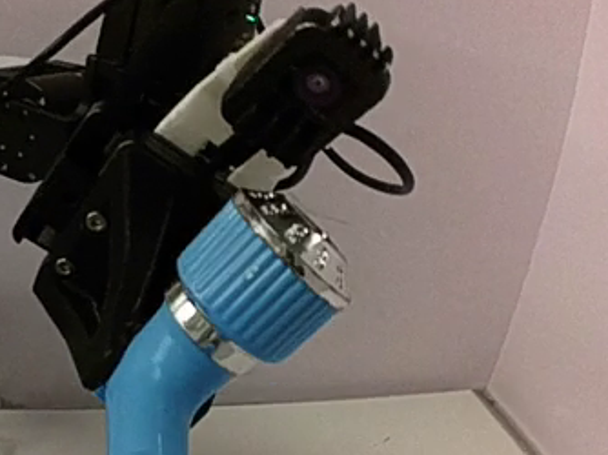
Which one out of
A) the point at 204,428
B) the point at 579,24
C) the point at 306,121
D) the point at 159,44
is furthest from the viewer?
the point at 579,24

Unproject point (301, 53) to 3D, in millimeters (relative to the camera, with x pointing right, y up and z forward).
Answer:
(0, 53, 186)

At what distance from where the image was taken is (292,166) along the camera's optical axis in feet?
0.69

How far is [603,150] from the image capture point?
2.575ft

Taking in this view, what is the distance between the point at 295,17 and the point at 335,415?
70.9cm

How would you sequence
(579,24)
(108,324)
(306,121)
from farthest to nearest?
1. (579,24)
2. (306,121)
3. (108,324)

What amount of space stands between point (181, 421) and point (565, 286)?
811 millimetres

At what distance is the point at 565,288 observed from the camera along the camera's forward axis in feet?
2.76

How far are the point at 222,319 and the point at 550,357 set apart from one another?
2.692 ft

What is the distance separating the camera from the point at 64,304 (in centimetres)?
19.6

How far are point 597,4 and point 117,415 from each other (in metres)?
0.87

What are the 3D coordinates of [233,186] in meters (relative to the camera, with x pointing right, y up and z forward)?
(-0.024, 0.014, 0.213)

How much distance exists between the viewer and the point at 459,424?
0.85 metres

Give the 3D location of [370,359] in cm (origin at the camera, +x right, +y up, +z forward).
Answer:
(9.6, -18.4, 87.5)

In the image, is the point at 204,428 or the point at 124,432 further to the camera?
the point at 204,428

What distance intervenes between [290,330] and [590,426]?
0.77m

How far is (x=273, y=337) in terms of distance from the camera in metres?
0.14

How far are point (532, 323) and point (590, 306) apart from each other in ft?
0.39

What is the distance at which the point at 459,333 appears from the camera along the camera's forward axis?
3.007ft

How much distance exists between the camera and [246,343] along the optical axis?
143mm

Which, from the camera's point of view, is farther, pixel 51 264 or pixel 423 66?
pixel 423 66

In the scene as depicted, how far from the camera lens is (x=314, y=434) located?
0.77m
